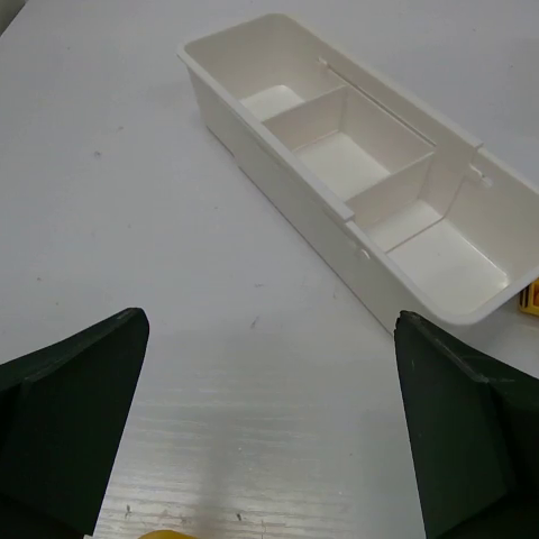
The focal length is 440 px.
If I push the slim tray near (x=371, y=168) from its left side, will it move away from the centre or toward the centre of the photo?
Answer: away from the centre
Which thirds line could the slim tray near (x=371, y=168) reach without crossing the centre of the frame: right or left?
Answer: right
